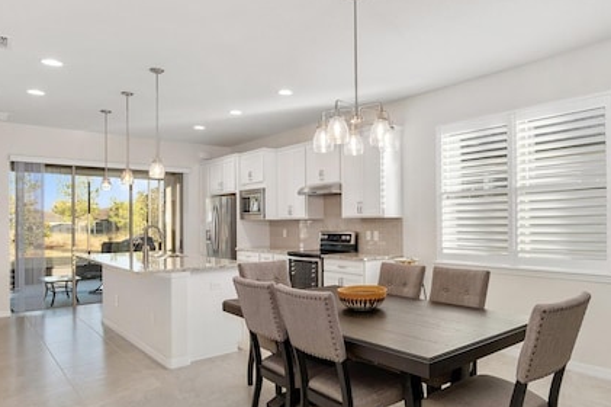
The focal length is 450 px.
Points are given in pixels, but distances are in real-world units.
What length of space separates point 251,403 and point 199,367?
1125 mm

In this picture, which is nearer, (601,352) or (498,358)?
(601,352)

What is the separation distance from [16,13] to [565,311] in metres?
3.75

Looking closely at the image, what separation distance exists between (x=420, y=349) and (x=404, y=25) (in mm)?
2325

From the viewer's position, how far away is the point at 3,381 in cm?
386

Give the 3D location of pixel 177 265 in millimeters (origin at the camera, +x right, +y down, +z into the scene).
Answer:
(-1163, 583, 4333)

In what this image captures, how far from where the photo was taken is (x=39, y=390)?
11.9 ft

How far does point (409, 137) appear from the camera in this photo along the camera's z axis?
4942 millimetres

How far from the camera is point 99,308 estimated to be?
22.5 feet

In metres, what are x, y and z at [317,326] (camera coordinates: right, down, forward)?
(0.06, 0.58, 2.07)

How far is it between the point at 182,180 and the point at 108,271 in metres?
2.67

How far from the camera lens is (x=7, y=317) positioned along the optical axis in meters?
6.43

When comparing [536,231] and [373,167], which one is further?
[373,167]

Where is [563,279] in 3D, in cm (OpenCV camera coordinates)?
(220, 65, 351)

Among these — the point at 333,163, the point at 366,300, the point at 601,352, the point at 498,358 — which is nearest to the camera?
the point at 366,300

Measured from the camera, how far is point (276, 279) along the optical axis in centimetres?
354

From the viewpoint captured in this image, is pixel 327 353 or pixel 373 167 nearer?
pixel 327 353

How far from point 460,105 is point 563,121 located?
1078 millimetres

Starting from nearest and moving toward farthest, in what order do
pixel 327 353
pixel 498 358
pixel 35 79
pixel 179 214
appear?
pixel 327 353, pixel 498 358, pixel 35 79, pixel 179 214

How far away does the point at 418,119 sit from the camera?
484cm

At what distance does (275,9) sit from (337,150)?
271 cm

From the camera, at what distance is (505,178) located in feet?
13.1

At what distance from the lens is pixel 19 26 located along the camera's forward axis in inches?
137
